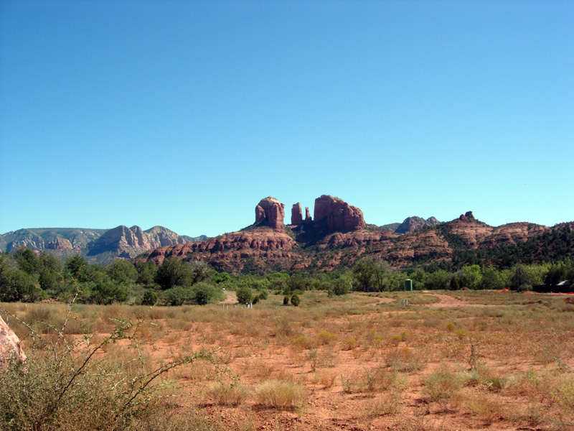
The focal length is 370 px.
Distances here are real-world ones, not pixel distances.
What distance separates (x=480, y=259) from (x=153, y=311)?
73.0 meters

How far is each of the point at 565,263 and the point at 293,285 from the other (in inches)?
1681

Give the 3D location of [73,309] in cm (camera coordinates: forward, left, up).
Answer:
(1978, 1142, -501)

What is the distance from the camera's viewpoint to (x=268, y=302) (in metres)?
39.4

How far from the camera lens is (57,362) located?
15.7ft

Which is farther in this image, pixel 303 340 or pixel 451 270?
pixel 451 270

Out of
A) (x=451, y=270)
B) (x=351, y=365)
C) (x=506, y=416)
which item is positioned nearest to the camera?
(x=506, y=416)

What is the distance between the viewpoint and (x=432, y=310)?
1069 inches

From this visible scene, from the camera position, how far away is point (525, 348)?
1139 centimetres

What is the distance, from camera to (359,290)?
62.0 m

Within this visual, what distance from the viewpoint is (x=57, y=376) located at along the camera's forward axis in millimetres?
4453

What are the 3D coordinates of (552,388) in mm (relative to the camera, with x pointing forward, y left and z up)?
(6777, -4874, -3177)

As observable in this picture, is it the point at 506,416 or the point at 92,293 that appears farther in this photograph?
the point at 92,293

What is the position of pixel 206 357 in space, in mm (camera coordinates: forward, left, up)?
(4770, 1032, -1828)

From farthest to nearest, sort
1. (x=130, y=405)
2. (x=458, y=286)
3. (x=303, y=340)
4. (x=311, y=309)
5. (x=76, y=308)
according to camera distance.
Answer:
(x=458, y=286)
(x=311, y=309)
(x=76, y=308)
(x=303, y=340)
(x=130, y=405)

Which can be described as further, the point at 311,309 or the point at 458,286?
the point at 458,286

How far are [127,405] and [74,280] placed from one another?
1979 millimetres

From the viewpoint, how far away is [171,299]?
1326 inches

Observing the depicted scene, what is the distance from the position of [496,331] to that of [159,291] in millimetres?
36245

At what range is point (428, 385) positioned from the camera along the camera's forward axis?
740 centimetres

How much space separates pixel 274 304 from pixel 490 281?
40887 millimetres

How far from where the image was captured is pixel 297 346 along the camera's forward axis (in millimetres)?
12820

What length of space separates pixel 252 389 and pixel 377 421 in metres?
2.65
